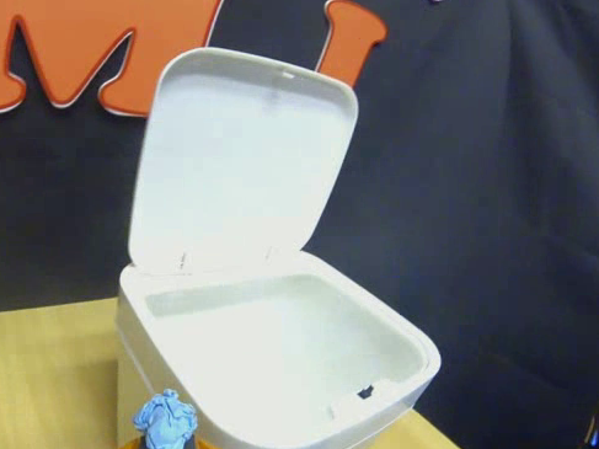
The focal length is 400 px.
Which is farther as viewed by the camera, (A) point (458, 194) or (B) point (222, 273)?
(A) point (458, 194)

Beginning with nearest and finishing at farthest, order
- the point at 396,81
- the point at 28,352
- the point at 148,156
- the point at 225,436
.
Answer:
the point at 225,436
the point at 148,156
the point at 28,352
the point at 396,81

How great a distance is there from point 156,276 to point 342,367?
21.5 cm

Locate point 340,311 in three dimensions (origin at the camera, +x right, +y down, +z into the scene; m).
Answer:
(0.045, 0.098, 0.392)

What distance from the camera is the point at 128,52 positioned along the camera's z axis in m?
0.450

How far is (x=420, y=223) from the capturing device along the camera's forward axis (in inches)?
33.81

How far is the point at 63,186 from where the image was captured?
495mm

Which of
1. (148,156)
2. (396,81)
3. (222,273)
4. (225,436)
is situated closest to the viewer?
(225,436)

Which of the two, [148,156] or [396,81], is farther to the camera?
[396,81]

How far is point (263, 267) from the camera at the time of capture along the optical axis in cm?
40.3

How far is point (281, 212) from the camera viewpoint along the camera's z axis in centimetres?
38.7

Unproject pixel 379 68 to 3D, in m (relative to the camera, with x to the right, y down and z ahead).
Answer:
(0.191, -0.362, 0.752)

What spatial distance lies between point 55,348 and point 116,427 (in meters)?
0.212

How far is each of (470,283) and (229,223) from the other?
2.128 ft

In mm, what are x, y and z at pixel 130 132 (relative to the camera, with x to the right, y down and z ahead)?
(-240, -163, 530)

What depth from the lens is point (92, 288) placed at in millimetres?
642

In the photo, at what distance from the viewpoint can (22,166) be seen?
0.433 metres

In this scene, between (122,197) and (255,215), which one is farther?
(122,197)

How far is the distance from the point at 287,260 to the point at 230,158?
161 mm

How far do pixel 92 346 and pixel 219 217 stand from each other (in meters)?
0.451

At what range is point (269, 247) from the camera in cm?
40.4

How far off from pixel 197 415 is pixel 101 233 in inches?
19.90

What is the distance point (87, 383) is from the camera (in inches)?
19.69
